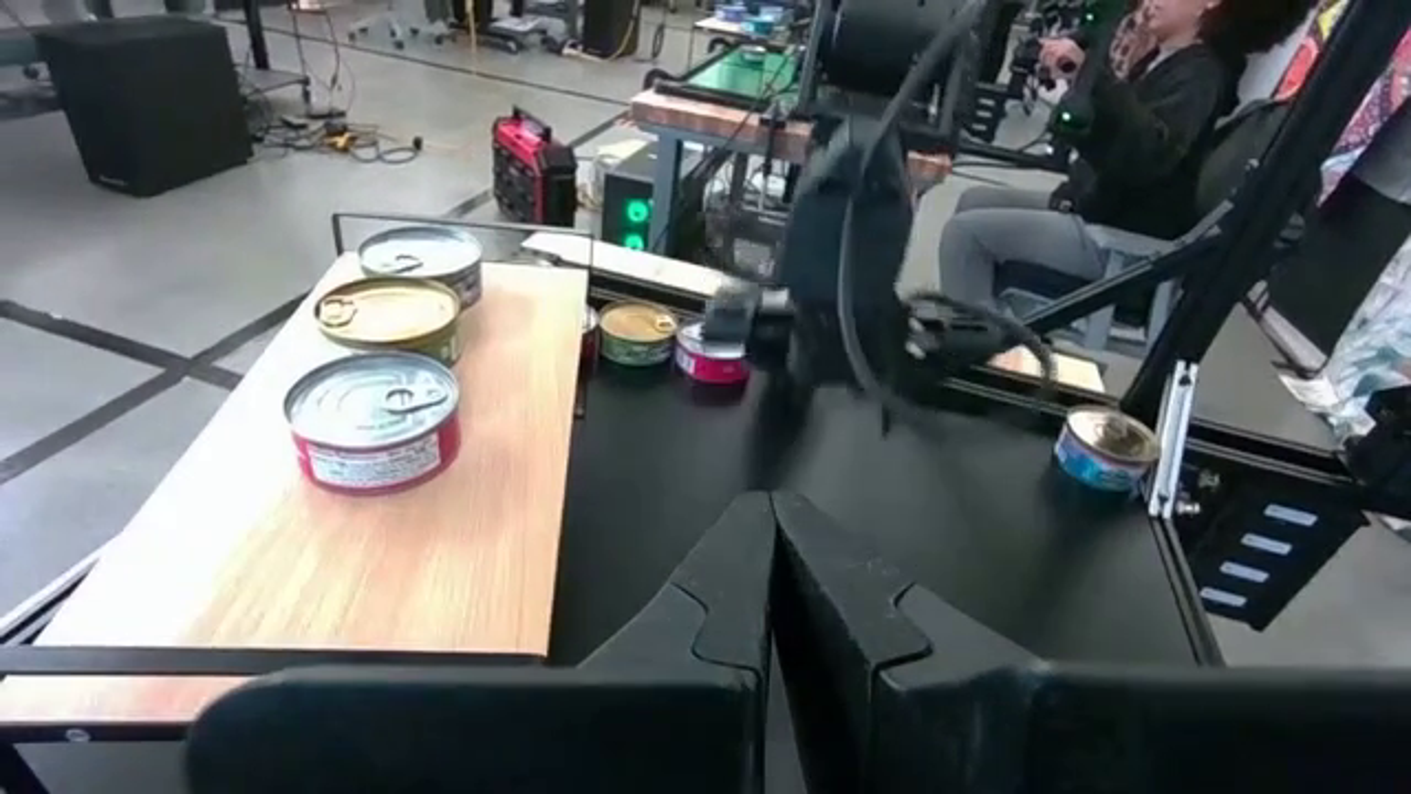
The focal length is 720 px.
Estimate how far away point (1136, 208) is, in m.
1.902
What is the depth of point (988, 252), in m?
2.186
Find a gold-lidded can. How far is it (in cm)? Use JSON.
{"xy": [640, 323], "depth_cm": 78.5}
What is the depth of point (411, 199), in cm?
327.8
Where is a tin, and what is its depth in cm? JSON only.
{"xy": [424, 252], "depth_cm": 53.3}
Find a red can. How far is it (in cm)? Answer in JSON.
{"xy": [713, 362], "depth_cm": 75.2}
